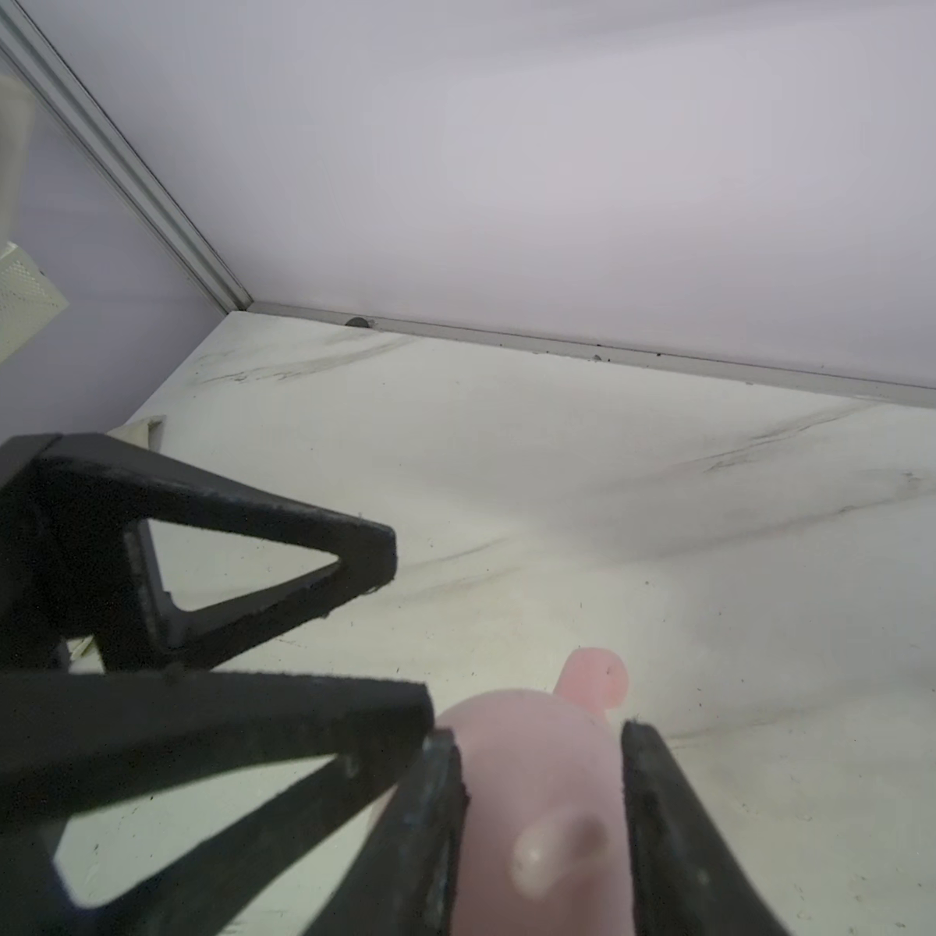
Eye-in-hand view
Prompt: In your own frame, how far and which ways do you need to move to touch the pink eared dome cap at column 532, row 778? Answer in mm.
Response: left: 2; down: 7; forward: 1

